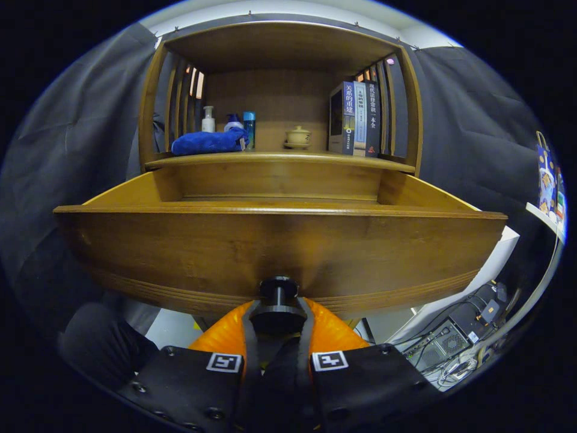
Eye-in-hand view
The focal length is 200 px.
| the blue cloth located at (208, 143) z distance from camera | 42 centimeters |
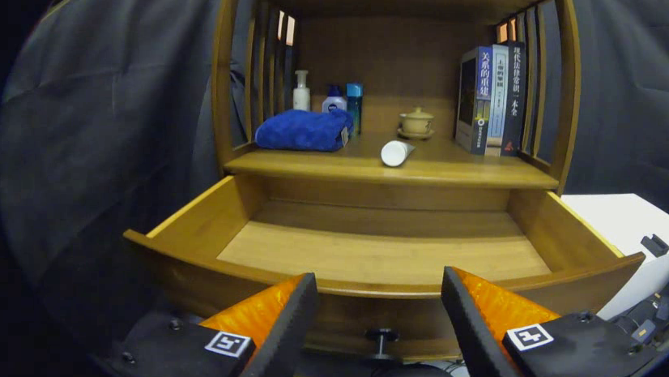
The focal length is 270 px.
| the spot at (592, 238) z distance from camera | 20 centimeters |
